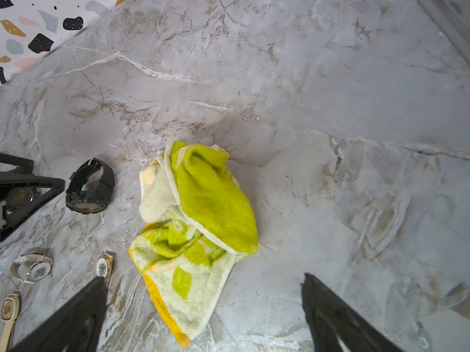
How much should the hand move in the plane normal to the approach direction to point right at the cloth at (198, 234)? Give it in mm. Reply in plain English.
The in-plane displacement from the gripper axis to the cloth at (198, 234) amounts to 9 millimeters to the left and 78 millimeters down.

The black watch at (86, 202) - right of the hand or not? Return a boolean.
false

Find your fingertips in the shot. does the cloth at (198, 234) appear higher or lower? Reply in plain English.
The cloth at (198, 234) is higher in the shot.

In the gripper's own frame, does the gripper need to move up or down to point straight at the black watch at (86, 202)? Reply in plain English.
For pointing at the black watch at (86, 202), the required vertical shift in the end effector's frame is down.

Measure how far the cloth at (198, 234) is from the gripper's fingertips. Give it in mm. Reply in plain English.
Measured at the fingertips, my distance to the cloth is 141 millimeters.

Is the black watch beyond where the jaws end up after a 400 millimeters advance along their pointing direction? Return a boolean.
false

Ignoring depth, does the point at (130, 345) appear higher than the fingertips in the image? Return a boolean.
False.

